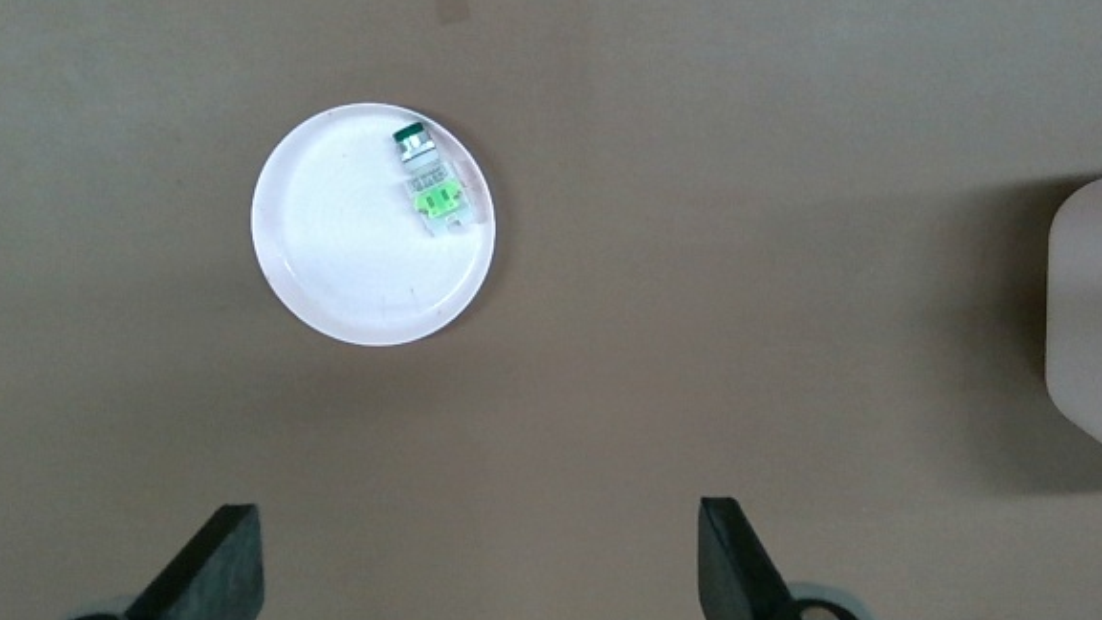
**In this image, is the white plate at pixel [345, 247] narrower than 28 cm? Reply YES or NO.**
YES

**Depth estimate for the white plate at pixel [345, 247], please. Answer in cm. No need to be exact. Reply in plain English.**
The camera is separated from the white plate at pixel [345, 247] by 58 cm.

